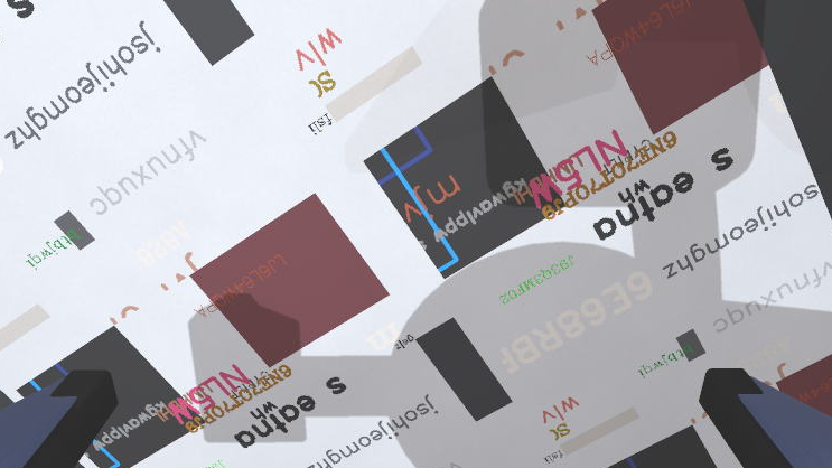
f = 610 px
Query: Work out how the tool tip must move in its own frame to touch the spot at (422, 78). Use inches. No need to be exact.
Result: 0 right, 2 up, 2 forward
Query: Quick sanity check: is the sheet of paper near (401, 258) closer than 5 inches to the end effector tips? (Y/N)
Result: Y
Query: Exercise: find the lateral displacement from the fingertips to the spot at (673, 22). Use inches. No need to be exact.
Result: 2 right
Query: What would it take, sideways and vertically, for the arm to point at the spot at (571, 48) (inches)? No need to be exact.
Result: 1 right, 2 up
Query: Project the fingertip-to-spot at (571, 48) vector onto the approach axis: how long is it (inches)? No need to be exact. Leave out the unit.
Result: 2
Query: Tool frame: the spot at (673, 22)'s up/down offset from the tool axis (inches)? No need to be exact.
Result: 2 up
